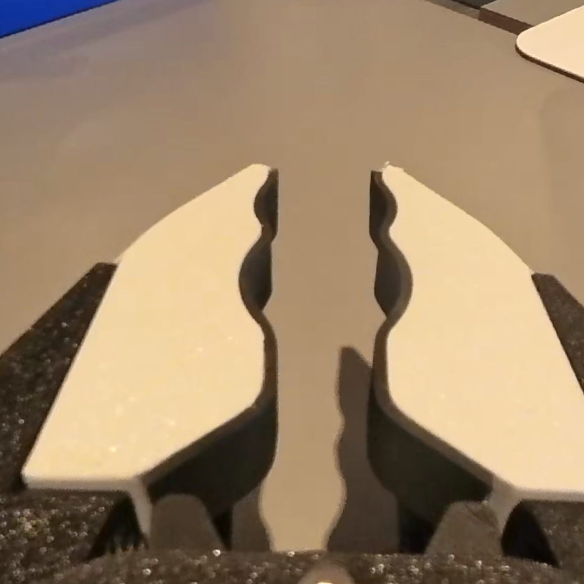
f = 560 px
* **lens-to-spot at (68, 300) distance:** 8.8 cm.
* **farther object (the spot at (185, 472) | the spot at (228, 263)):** The spot at (228, 263).
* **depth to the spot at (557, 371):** 7.5 cm.
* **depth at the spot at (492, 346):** 7.9 cm.
